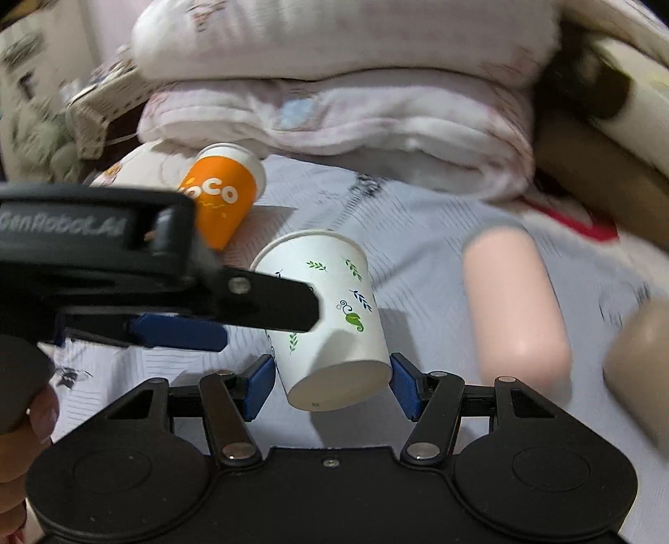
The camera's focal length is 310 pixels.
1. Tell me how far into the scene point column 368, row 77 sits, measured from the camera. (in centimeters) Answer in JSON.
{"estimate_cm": 28.7}
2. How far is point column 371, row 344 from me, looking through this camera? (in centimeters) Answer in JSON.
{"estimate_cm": 12.9}
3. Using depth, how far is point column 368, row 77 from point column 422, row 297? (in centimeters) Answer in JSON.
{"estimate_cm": 24.8}
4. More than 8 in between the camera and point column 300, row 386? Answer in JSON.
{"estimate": false}
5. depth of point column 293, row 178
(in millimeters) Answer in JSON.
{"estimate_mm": 390}
